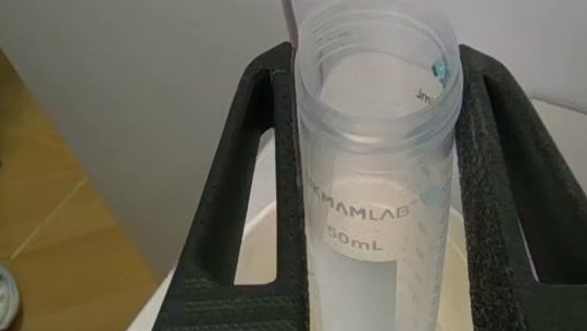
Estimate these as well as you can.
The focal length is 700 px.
(1) distance from the point at (x=24, y=162) to the point at (x=75, y=268), in metres? Just the number.
Solution: 0.291
(2) i need the depth for the point at (x=196, y=43)
I need it in metres. Just the number.
Solution: 0.521
(3) Judging from the image, how far is the point at (x=196, y=43) from the point at (x=182, y=145), in metres? Just the number.
Solution: 0.192
